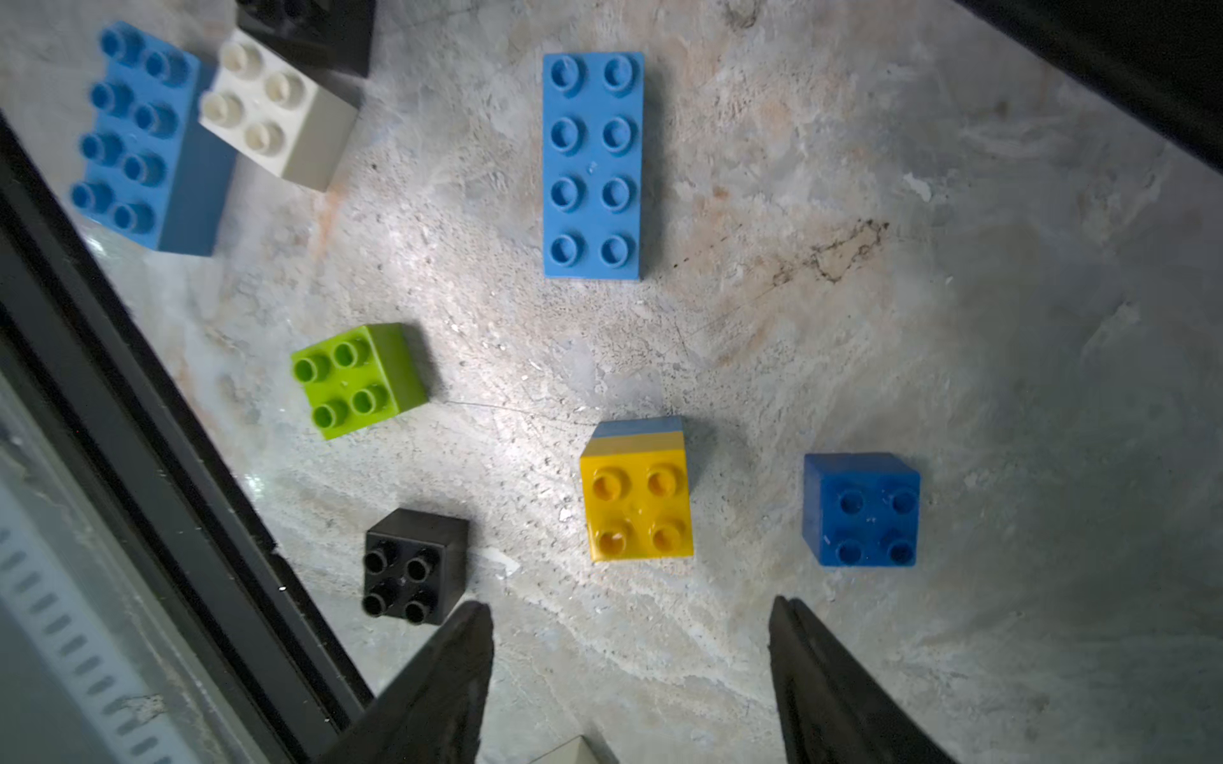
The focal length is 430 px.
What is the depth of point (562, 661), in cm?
18.5
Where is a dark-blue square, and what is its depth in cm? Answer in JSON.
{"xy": [860, 489], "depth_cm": 14.2}
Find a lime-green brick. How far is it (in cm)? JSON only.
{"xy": [354, 372], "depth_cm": 15.0}
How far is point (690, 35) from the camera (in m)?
0.138
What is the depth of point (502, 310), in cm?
15.9
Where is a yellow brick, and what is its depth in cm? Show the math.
Position in the image: (634, 468)
Opposite edges: (584, 501), (689, 493)
Apparent size = √((689 - 584)² + (501 - 493)²) = 105 px
Real size ≈ 3.2 cm
Depth = focal length · real size / apparent size = 430 · 3.2 / 105 = 13.1 cm
